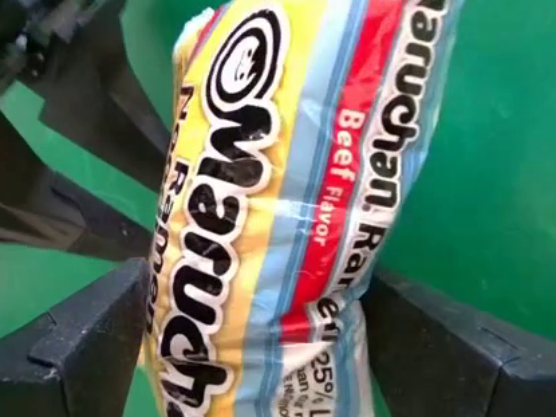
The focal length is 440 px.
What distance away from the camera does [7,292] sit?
1.002 ft

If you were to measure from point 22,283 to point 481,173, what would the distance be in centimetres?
29.6

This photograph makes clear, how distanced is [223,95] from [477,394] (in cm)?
6.1

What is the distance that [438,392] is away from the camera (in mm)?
75

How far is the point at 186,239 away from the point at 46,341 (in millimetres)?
29

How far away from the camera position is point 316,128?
7.3 cm

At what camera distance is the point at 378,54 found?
0.071 metres

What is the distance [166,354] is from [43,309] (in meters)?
0.230

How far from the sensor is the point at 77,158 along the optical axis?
239 mm

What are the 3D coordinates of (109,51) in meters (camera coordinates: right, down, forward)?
(-0.061, -0.057, 0.151)

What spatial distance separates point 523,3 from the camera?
115 millimetres

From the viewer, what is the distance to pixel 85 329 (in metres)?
0.066

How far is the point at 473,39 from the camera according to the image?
121 millimetres

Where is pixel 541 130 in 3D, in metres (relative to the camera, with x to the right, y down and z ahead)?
(0.061, -0.018, 0.112)

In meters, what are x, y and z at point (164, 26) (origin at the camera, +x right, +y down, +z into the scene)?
(-0.054, -0.087, 0.202)

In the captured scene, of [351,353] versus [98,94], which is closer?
[351,353]

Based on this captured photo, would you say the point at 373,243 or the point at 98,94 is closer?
the point at 373,243

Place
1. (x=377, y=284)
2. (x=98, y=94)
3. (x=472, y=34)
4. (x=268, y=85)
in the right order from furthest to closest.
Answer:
(x=98, y=94), (x=472, y=34), (x=377, y=284), (x=268, y=85)

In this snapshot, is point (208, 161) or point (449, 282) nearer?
point (208, 161)

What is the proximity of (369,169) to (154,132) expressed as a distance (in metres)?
0.112

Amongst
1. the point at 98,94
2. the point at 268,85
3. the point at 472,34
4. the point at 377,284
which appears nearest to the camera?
the point at 268,85

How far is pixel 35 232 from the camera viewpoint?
0.138 metres

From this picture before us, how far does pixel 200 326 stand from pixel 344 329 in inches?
1.03
